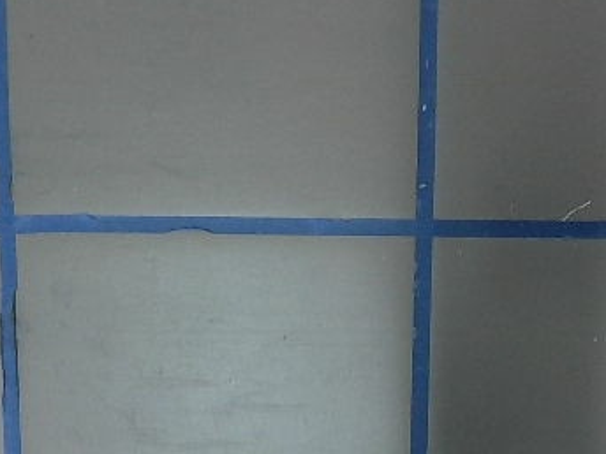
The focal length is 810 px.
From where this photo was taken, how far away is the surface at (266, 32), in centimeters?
46.5 centimeters.
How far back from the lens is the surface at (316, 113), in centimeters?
46.4 centimeters.
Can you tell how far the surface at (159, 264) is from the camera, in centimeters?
47.8 centimeters.
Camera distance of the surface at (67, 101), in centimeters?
48.0 centimeters.
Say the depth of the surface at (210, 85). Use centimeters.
47.0 centimeters.
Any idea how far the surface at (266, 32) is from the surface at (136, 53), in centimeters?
7.5 centimeters.
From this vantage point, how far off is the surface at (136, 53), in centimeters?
47.4 centimeters.
